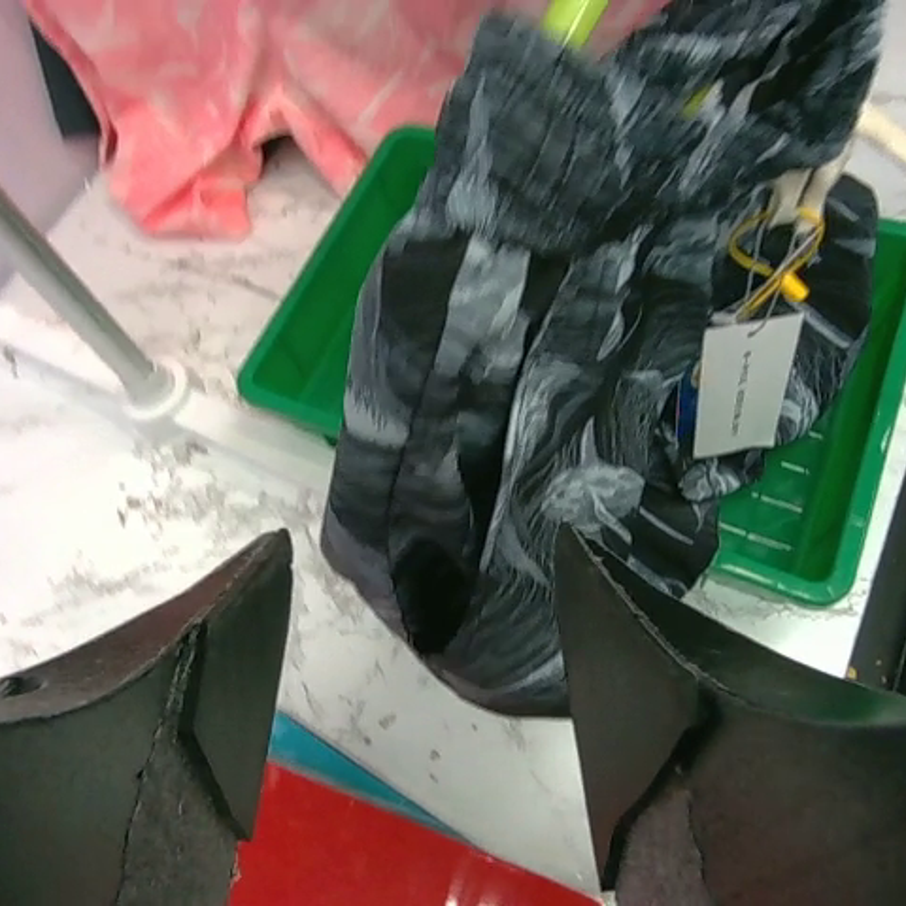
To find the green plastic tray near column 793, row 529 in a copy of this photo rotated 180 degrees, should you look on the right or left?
Left.
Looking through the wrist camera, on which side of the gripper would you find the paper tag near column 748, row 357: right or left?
Right.
